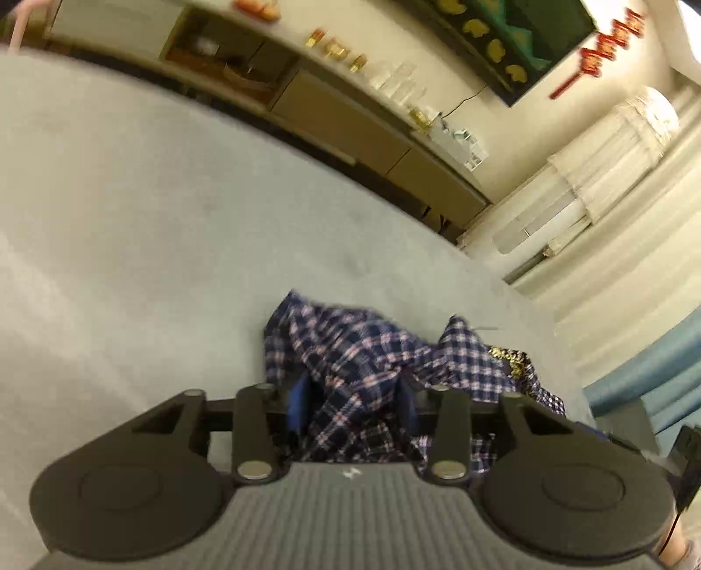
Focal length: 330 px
The estimated depth of the point at (x=232, y=221) from the camera is 23.7 centimeters.
In camera coordinates, the point at (x=392, y=119) has a depth of 122.3 centimeters.
The image puts the point at (x=362, y=212) at a depth of 37.5 centimeters.
In this photo, of the point at (x=619, y=166) and the point at (x=585, y=244), the one closer to the camera is the point at (x=619, y=166).
